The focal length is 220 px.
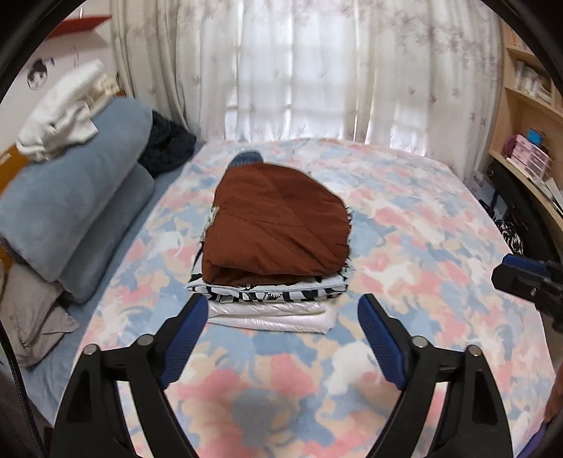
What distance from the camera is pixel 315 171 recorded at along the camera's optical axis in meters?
0.840

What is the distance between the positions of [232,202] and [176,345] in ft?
1.142

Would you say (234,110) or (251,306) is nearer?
(251,306)

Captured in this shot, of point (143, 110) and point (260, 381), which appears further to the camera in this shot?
point (143, 110)

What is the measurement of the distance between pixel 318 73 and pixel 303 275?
3.506ft

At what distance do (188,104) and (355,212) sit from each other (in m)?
1.007

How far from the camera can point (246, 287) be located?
35.6cm

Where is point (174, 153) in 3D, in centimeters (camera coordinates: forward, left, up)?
(92.3, 52.7, 42.2)

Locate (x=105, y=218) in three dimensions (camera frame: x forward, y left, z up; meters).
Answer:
(0.491, 0.526, 0.062)

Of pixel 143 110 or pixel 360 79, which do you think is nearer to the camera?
pixel 143 110

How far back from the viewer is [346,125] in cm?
108.7

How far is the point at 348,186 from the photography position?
75.8 cm

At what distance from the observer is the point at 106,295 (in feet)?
1.436

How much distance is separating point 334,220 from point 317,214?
0.034 metres

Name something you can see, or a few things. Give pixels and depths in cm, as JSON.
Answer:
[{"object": "rust-brown garment", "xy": [277, 225], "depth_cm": 36.7}, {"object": "bed", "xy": [404, 218], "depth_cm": 64.0}]

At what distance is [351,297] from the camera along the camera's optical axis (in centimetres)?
46.6

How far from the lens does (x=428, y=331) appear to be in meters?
0.384

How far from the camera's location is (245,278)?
35.7 centimetres
